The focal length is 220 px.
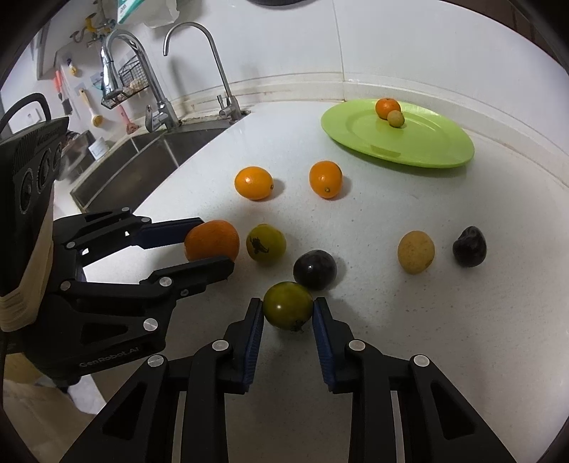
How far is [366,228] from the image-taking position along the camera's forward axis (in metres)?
0.167

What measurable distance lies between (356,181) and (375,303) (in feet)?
0.413

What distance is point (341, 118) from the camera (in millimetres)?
274

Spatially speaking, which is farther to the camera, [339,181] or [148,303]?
[339,181]

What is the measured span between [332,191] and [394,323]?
0.116m

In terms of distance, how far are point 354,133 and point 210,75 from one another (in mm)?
465

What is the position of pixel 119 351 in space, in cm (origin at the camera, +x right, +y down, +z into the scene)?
(-6.7, 4.2, 6.1)

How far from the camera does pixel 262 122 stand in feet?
1.132

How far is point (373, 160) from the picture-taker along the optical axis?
222mm

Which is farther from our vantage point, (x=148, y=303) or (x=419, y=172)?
(x=419, y=172)

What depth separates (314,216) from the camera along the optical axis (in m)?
0.185

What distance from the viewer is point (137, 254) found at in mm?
202

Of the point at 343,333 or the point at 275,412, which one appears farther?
the point at 275,412

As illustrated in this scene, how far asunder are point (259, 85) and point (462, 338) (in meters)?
0.561

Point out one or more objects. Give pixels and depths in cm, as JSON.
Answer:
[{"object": "tan fruit", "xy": [416, 252], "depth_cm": 12.3}, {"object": "green tomato", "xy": [287, 304], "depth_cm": 10.8}, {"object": "dark plum", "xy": [315, 269], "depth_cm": 13.1}, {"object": "tiny yellow fruit", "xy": [396, 118], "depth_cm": 24.3}]

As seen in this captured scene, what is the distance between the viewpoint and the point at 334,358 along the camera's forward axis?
6.9 cm

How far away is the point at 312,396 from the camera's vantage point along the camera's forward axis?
10.4 centimetres

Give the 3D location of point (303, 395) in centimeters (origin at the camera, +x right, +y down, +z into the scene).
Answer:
(0.9, 8.7, 10.5)
